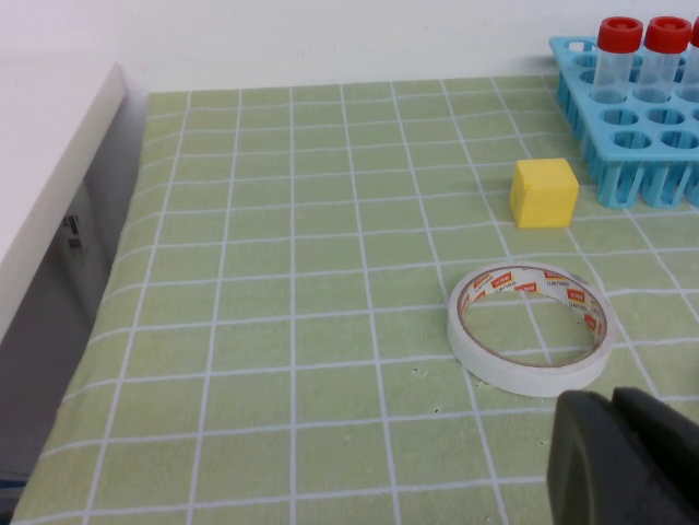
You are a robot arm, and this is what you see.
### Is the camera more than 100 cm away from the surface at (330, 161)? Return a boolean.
False

